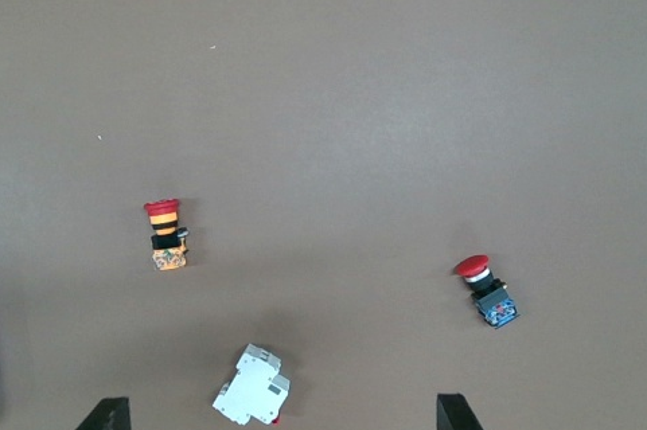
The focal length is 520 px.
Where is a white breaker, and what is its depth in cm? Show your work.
Pixel: (250, 383)
Edges: (238, 422), (276, 357)
Size in the image = sqrt((276 - 238)**2 + (422 - 357)**2) = 75 px
True size ~ 8.3 cm
Distance = focal length * true size / size in the image = 520 * 8.3 / 75 = 57.5 cm
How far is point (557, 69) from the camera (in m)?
0.587
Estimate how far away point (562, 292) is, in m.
0.603
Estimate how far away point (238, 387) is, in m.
0.581
